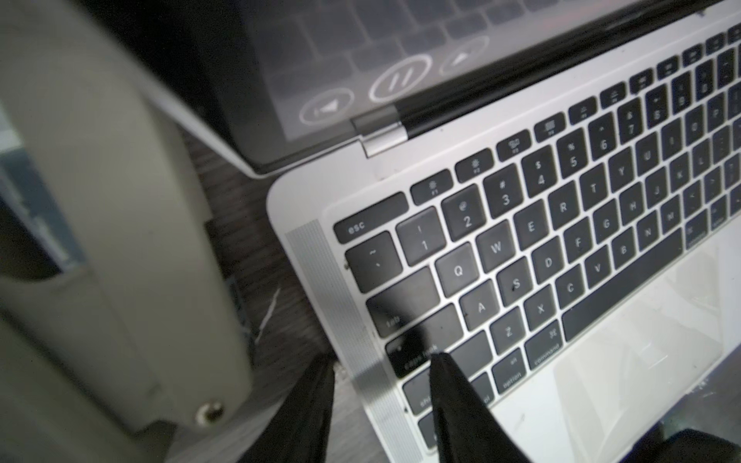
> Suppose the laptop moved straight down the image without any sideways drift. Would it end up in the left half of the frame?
no
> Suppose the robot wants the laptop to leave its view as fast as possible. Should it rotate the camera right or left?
left
